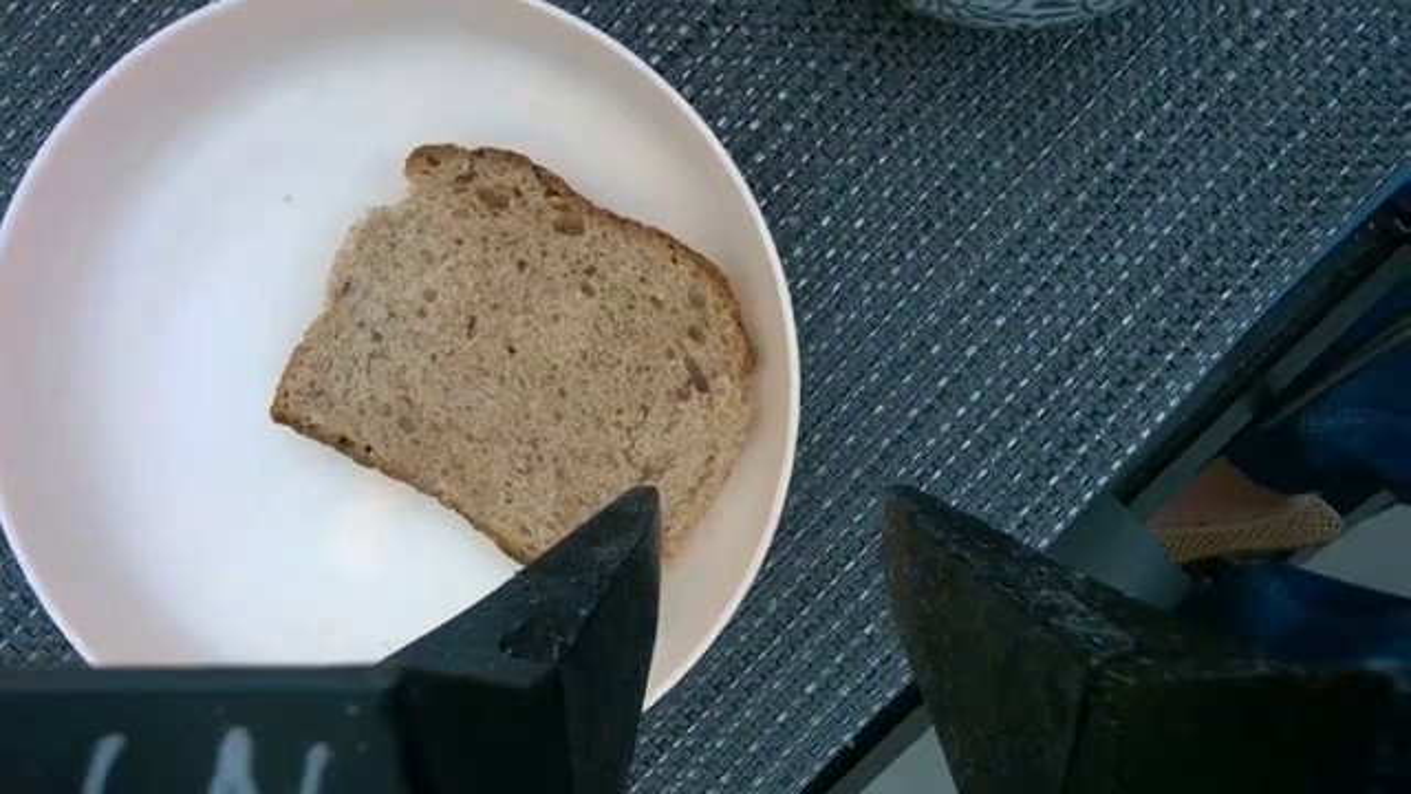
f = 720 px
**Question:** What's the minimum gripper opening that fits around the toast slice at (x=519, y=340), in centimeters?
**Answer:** That'd be about 11.0 cm.

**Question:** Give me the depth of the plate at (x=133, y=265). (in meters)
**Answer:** I'd estimate 0.169 m.

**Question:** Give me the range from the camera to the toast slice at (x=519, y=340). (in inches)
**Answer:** That's 6.9 in.

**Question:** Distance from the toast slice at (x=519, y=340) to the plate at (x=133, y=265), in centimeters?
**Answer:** Roughly 9.3 cm in a straight line.

